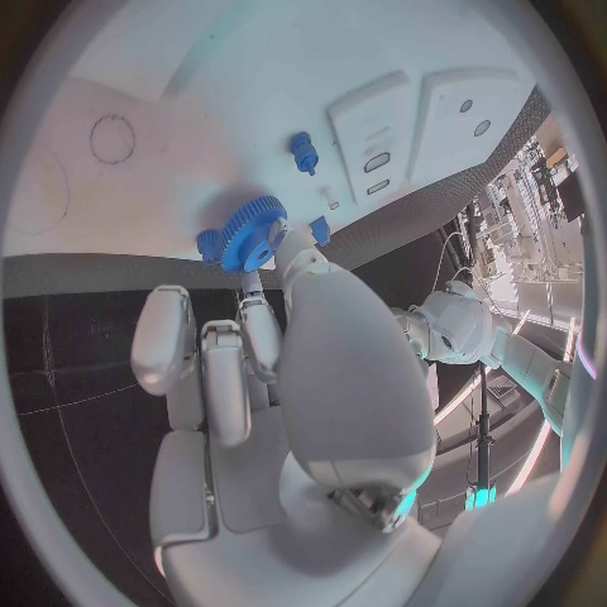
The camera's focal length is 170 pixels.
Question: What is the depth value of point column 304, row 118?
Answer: Its depth is about 7.5cm.

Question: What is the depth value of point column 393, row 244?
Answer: Its depth is about 47.5cm.

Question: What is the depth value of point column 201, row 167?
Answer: Its depth is about 7.9cm.

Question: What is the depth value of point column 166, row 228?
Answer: Its depth is about 10.5cm.

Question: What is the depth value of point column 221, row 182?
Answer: Its depth is about 9.7cm.

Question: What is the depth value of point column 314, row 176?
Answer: Its depth is about 12.5cm.

